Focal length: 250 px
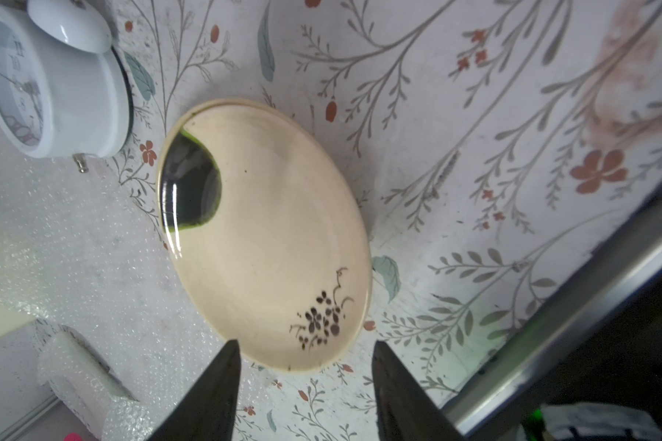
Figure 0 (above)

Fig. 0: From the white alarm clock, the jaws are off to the right as seen in the photo.
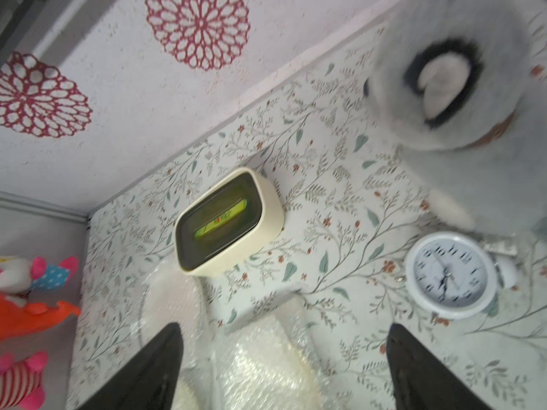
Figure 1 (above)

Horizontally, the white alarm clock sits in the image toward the right.
